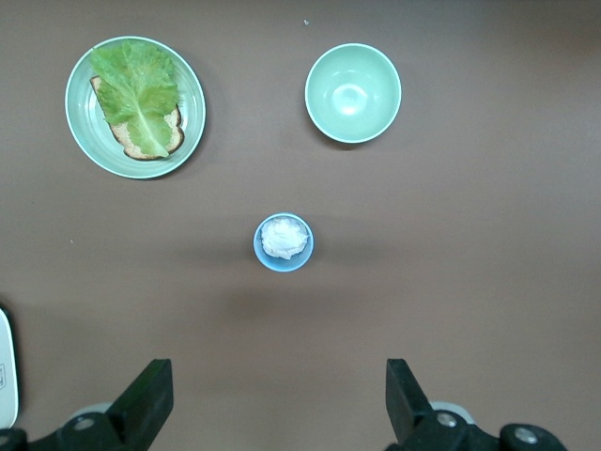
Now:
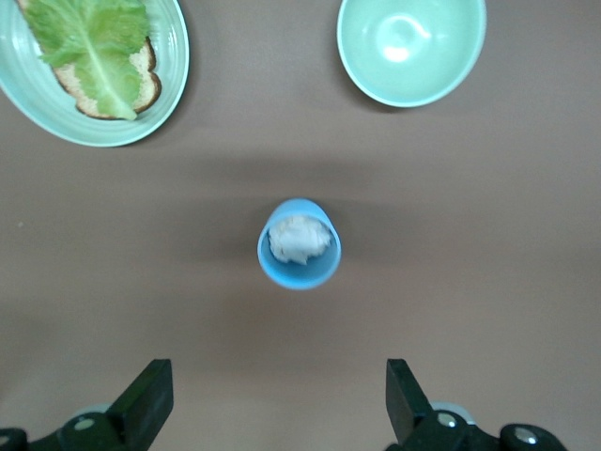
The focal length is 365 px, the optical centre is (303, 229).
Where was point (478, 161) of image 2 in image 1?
[415, 182]
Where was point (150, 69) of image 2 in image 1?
[177, 125]
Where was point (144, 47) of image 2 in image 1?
[174, 110]
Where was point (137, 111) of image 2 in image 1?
[168, 152]
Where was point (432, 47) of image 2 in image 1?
[371, 104]
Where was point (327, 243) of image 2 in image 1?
[305, 242]
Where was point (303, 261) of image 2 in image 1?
[288, 257]
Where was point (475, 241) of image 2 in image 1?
[421, 244]
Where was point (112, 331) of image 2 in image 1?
[135, 329]
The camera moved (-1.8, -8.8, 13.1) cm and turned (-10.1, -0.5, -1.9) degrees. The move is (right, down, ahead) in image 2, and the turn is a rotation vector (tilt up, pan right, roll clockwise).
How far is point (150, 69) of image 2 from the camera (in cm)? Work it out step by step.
Match in image 1: (177, 125)
Lens distortion: small
Without the rotation = (177, 125) rotated by (10.1, 0.5, 1.9) degrees = (177, 47)
Parallax in x = 177 - 150 = 27 px
Pixels from centre = 177 - 303 = -126 px
Depth = (focal length · move right - pixels from centre · move ahead) / parallax = (365 · (-1.8) - (-126) · 13.1) / 27 = (-657 - (-1650.6)) / 27 = 993.6 / 27 = 36.8 cm
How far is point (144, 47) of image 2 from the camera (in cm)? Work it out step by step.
Match in image 1: (174, 110)
Lens distortion: small
Without the rotation = (174, 110) rotated by (10.1, 0.5, 1.9) degrees = (173, 30)
Parallax in x = 173 - 144 = 29 px
Pixels from centre = 173 - 303 = -130 px
Depth = (focal length · move right - pixels from centre · move ahead) / parallax = (365 · (-1.8) - (-130) · 13.1) / 29 = (-657 - (-1703)) / 29 = 1046 / 29 = 36.1 cm
